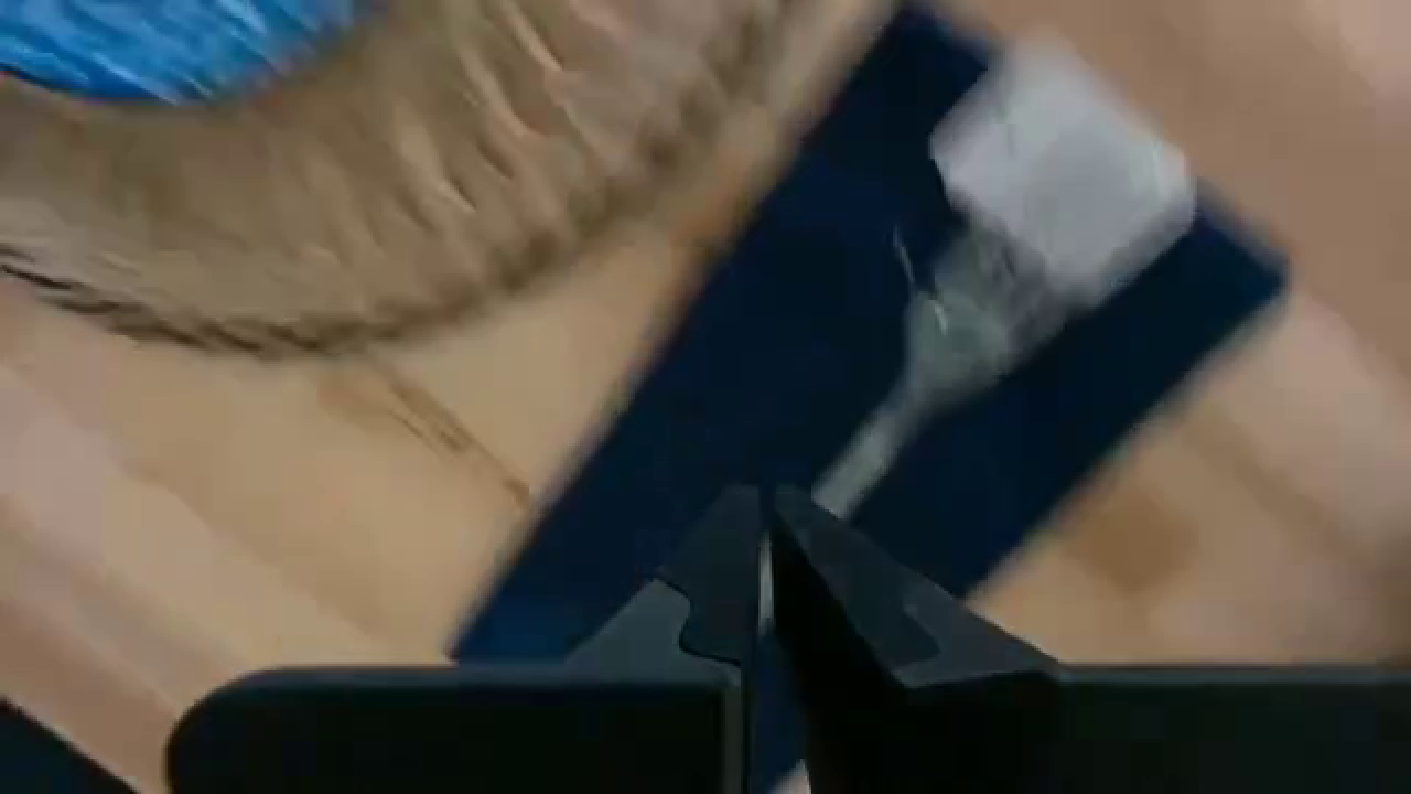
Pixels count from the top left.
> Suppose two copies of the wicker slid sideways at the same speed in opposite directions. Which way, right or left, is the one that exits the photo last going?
right
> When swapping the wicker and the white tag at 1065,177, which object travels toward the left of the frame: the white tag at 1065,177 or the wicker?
the white tag
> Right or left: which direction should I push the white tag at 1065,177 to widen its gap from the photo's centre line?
right
